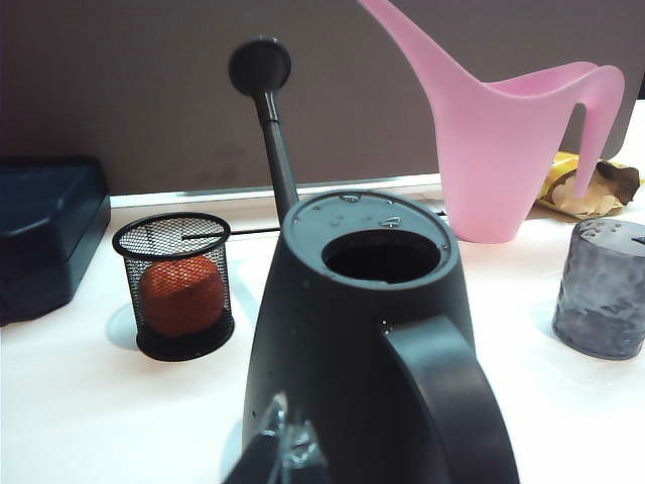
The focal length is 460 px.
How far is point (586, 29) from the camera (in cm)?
71.2
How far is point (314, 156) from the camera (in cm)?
71.2
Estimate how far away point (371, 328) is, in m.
0.173
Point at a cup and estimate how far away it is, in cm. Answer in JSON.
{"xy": [599, 320], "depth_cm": 37.7}
